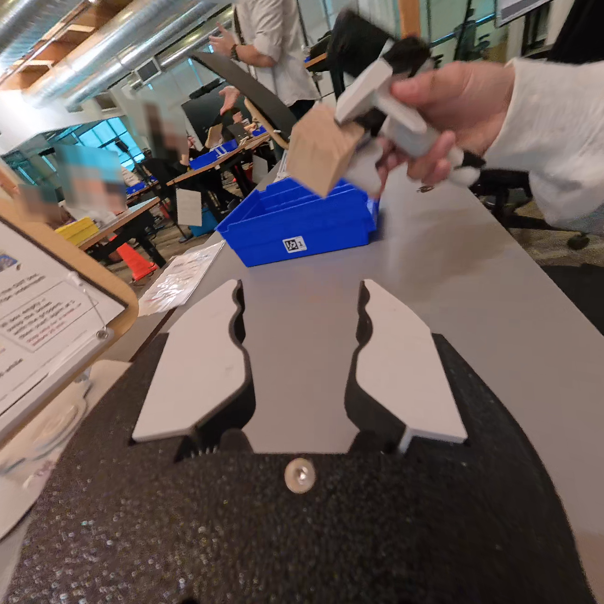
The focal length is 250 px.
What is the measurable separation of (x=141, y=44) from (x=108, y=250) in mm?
5243

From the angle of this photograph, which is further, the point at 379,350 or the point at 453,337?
the point at 453,337

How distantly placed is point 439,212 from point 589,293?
0.741ft

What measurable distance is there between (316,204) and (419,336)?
357mm

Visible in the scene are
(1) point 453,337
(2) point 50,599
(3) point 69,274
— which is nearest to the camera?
(2) point 50,599

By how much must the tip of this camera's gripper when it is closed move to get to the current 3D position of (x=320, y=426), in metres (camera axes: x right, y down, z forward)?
(0.018, 0.125, 0.091)

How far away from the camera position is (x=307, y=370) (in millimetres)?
287

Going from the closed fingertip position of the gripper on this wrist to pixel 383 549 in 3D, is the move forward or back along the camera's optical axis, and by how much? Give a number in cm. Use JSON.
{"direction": "back", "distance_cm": 10.3}

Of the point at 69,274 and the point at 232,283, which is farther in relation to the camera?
the point at 69,274

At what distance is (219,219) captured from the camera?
339.6cm

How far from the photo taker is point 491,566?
0.127 feet

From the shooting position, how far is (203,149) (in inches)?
133.76

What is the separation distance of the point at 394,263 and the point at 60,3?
16.084ft

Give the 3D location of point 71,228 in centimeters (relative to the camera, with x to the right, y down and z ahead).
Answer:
(-139.9, -44.6, 153.9)

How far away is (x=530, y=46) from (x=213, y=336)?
5272 mm

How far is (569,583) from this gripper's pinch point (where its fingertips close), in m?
0.12

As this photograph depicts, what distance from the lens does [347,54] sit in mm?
250

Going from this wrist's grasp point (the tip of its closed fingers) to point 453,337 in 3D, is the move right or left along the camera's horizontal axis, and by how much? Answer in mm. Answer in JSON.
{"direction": "right", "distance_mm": 152}

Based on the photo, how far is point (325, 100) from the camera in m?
4.33

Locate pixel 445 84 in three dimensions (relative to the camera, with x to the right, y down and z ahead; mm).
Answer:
(110, -166, 193)

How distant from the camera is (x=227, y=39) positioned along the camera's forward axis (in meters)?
1.37

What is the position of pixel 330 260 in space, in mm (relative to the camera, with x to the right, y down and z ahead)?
(51, -74, 449)

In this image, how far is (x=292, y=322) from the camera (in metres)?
0.36

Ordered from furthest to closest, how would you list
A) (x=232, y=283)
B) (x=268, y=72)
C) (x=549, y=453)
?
(x=268, y=72)
(x=549, y=453)
(x=232, y=283)

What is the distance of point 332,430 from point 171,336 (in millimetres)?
188

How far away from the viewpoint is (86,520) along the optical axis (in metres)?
0.05

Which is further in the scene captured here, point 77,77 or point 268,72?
point 77,77
